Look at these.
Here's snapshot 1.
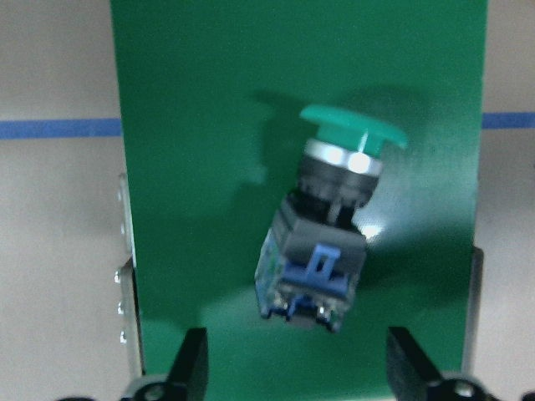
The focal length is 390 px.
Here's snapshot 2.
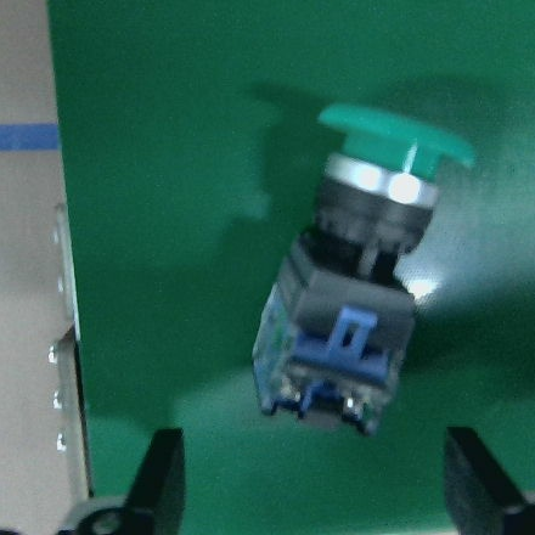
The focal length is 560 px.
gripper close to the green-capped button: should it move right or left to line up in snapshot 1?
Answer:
Right
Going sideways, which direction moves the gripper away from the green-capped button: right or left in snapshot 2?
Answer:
Left
